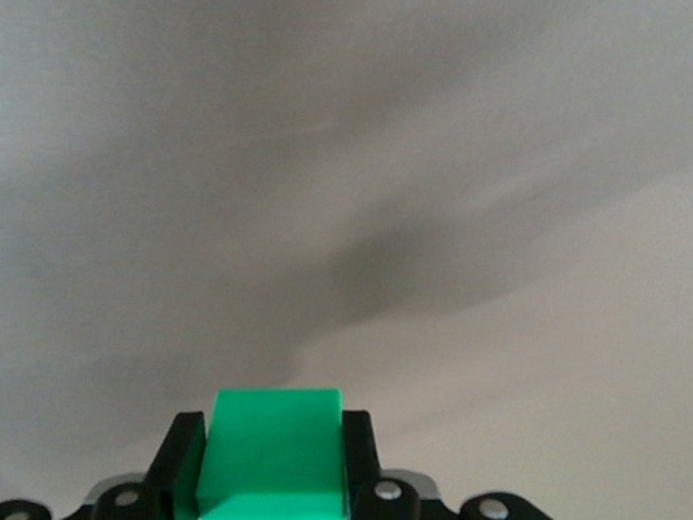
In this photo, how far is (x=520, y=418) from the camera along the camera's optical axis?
0.260 metres

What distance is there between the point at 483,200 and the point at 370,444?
8.9 centimetres

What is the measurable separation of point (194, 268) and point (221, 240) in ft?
0.050

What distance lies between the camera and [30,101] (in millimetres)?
161

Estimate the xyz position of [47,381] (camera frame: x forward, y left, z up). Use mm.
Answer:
(230, 117, -48)

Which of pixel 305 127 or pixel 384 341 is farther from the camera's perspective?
pixel 384 341

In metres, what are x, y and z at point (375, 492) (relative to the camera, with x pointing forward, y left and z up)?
(0.119, -0.005, -0.045)

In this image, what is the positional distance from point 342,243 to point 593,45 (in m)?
0.094

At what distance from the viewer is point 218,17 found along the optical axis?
5.98 inches

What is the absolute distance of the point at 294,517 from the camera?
0.143 meters

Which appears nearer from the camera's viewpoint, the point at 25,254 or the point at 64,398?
the point at 25,254

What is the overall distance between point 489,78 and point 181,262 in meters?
0.113

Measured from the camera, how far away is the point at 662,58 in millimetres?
168

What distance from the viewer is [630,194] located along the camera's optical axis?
0.195m

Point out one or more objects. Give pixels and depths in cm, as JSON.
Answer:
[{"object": "green cube", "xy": [271, 482], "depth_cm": 14.3}]

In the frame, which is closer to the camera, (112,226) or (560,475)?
(112,226)

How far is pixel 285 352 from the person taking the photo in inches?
8.96

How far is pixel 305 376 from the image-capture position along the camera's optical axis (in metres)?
0.237
